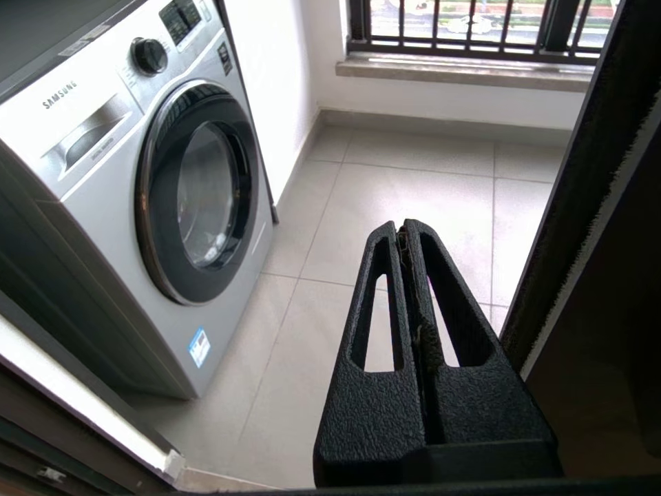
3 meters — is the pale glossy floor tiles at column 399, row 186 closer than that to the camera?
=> yep
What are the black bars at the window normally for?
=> They are normally used as a safety barrier to stop people falling out or climbing in.
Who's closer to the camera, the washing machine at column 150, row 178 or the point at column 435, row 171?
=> washing machine at column 150, row 178
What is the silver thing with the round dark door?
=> It is a front-loading washing machine.
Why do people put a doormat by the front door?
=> It lets people wipe dirt and water off their shoes before coming in.
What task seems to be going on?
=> Possibly opening or closing a sliding door
